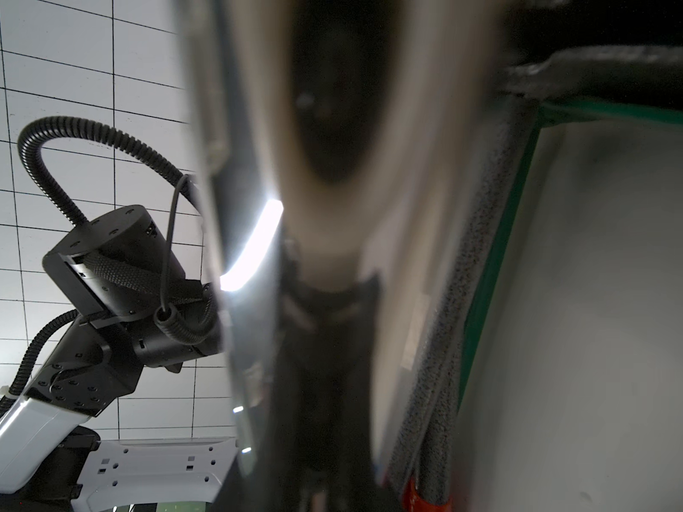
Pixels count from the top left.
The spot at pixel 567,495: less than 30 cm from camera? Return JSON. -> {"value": true}
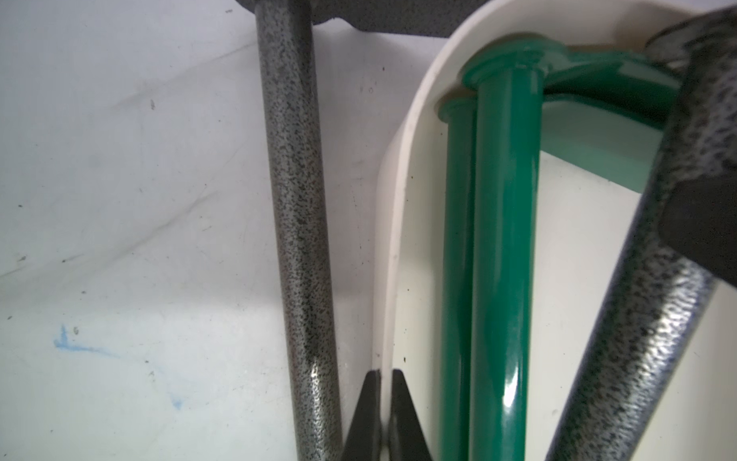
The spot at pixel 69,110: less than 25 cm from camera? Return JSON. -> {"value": true}
